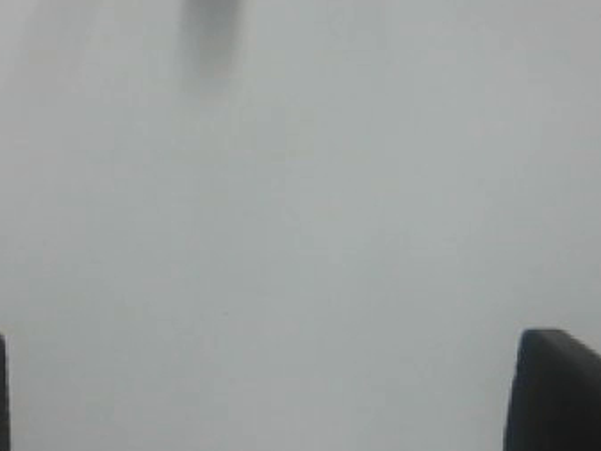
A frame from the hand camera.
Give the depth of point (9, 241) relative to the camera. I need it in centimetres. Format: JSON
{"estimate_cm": 40.4}
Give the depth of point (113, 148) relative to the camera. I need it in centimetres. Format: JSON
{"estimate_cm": 43.4}
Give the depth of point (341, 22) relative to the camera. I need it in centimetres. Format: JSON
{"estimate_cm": 48.6}
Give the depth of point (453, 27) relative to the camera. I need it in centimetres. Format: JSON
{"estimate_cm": 48.4}
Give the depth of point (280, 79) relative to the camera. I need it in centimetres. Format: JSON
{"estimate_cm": 46.2}
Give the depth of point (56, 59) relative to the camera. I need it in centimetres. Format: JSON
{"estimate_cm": 46.7}
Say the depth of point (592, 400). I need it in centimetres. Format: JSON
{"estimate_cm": 10.0}
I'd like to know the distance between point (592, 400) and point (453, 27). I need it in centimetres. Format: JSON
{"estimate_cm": 40.8}
